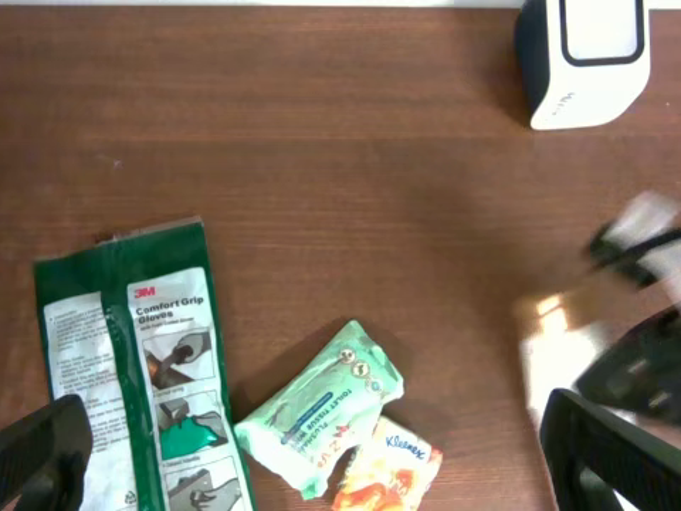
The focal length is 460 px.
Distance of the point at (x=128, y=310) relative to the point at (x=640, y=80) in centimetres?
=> 45.9 centimeters
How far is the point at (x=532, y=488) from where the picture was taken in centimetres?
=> 35.8 centimeters
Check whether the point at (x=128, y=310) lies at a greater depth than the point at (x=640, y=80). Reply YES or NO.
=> NO
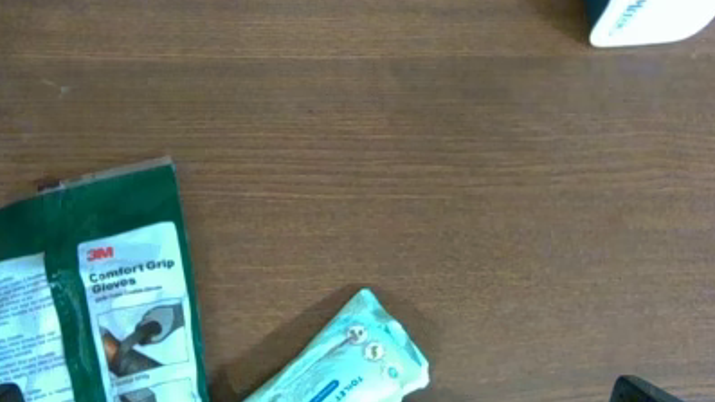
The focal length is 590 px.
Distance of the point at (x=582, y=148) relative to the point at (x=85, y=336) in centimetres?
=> 34.8 centimeters
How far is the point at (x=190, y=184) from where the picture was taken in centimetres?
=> 38.0 centimeters
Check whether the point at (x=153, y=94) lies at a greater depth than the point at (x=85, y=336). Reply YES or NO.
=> YES
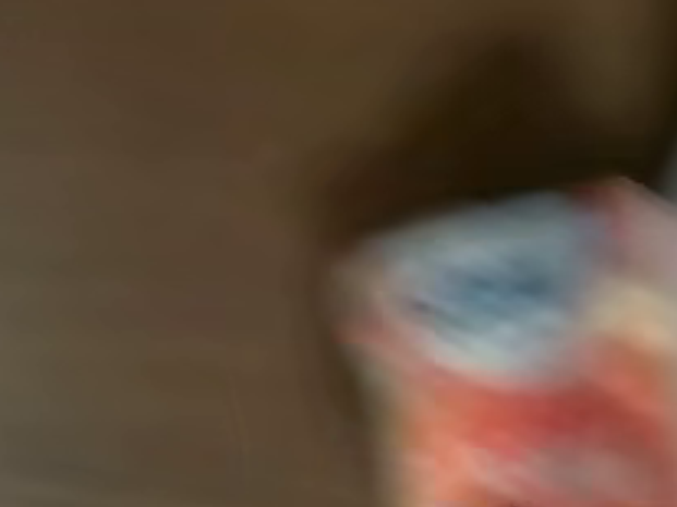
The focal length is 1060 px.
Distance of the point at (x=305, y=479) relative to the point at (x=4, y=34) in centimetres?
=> 10.9 centimeters
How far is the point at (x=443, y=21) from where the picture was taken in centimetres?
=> 19.0 centimeters
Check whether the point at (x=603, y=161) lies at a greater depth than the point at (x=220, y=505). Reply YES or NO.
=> NO
